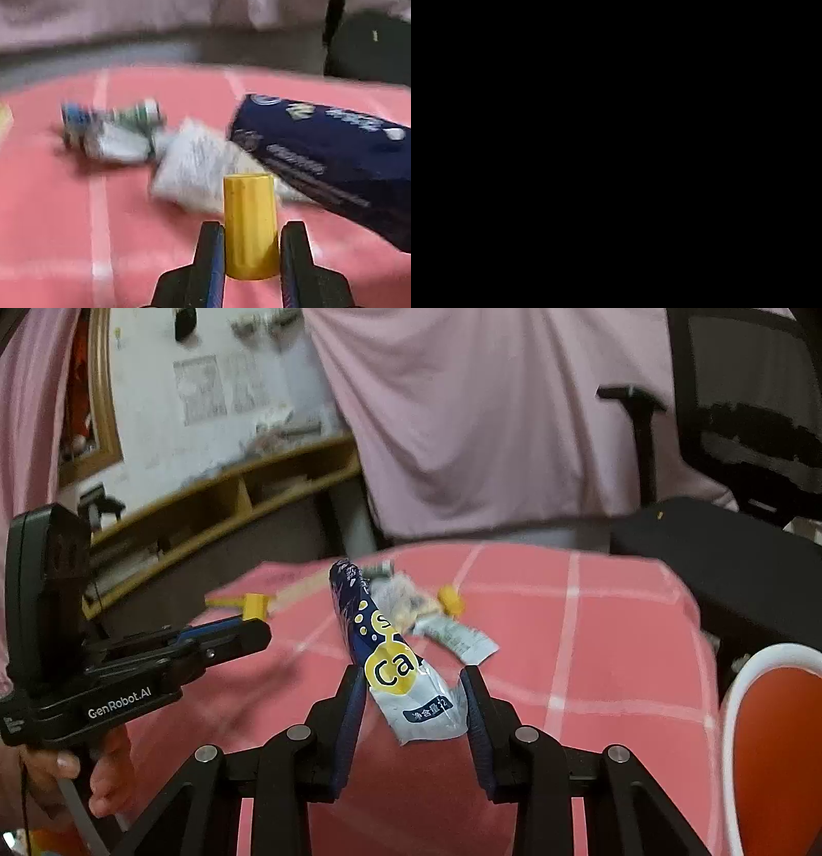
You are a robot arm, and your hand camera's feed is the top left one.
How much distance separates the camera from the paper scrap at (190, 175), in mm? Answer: It's 231mm away.
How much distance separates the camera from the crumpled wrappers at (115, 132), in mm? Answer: It's 227mm away.
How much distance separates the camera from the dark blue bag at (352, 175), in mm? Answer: It's 153mm away.
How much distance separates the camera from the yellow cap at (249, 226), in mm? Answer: It's 112mm away.
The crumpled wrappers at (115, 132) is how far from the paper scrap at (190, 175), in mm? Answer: About 47mm.
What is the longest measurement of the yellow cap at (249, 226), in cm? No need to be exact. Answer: It measures roughly 3cm.
